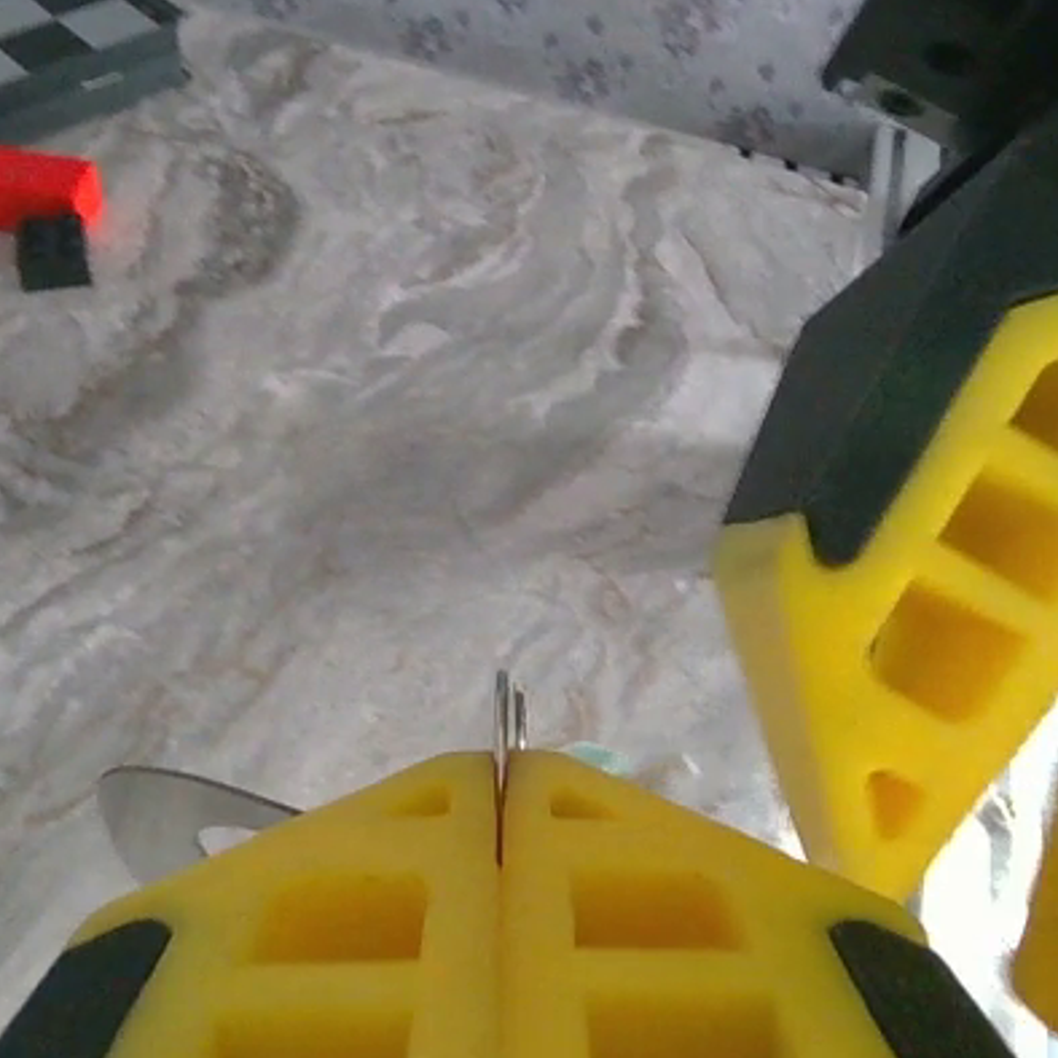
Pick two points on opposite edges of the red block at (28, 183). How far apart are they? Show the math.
Physical size ≈ 3.4 cm
Endpoints: (28, 151), (28, 218)
Size in the image = 218 - 151 = 67 px
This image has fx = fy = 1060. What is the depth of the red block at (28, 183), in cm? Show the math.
Depth = focal length × physical size / size in the image = 1060 × 3.4 / 67 = 53.8 cm
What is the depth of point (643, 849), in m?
0.07
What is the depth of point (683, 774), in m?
0.38
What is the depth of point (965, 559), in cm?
8.5
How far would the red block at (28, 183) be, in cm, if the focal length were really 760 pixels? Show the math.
Depth = focal length × physical size / size in the image = 760 × 3.4 / 67 = 38.6 cm
